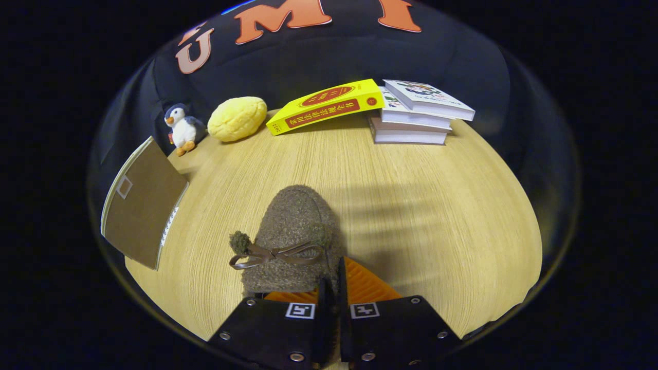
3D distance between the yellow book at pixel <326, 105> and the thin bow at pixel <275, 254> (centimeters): 30.6
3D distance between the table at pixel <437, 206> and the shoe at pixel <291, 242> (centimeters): 18.4
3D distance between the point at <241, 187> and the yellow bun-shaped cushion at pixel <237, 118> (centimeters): 21.6
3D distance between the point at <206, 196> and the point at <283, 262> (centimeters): 25.9
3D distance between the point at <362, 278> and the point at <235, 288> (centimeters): 16.2
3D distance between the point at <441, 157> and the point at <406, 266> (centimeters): 22.5
